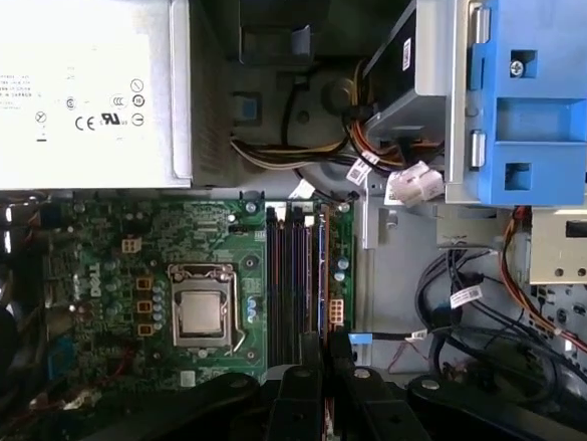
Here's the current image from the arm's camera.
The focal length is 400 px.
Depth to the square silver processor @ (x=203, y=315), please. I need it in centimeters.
Estimated at 30.8 cm.
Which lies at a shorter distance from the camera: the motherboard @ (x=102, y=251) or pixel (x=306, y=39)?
I'd say pixel (x=306, y=39).
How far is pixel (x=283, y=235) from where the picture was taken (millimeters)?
Its depth is about 302 mm.
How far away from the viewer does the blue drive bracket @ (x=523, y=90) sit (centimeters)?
It's about 15.3 cm away.
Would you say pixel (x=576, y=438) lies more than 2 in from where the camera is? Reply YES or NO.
YES
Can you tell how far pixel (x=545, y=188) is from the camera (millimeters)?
Depth: 156 mm.
